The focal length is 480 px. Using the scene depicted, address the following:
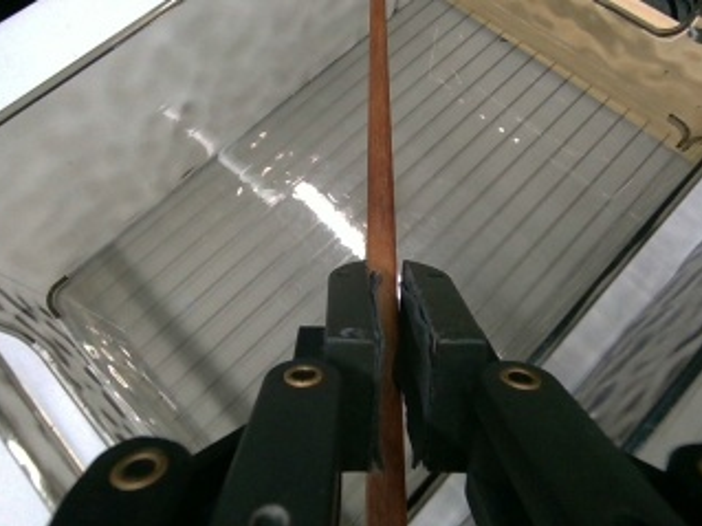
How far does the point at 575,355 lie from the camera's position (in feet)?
0.594

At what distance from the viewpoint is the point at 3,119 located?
138mm

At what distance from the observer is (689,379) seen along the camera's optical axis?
0.347 feet

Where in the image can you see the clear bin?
(232, 188)

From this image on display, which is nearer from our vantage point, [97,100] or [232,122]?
[97,100]

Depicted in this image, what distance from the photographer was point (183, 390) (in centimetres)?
18.0

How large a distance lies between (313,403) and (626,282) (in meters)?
0.172

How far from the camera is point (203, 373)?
0.597 ft

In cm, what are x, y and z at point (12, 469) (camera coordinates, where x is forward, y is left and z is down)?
(17.1, 12.5, 7.6)

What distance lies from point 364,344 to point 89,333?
159mm

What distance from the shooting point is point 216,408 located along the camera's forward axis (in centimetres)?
17.7

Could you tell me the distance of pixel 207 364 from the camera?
0.601ft

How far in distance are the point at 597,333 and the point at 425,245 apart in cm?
7.3

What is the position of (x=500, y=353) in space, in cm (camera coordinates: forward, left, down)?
(18.1, -5.6, 3.4)

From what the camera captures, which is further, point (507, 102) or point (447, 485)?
point (507, 102)

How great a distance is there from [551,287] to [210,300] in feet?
0.447

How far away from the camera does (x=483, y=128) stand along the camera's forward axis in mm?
219

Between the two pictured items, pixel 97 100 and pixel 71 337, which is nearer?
pixel 97 100
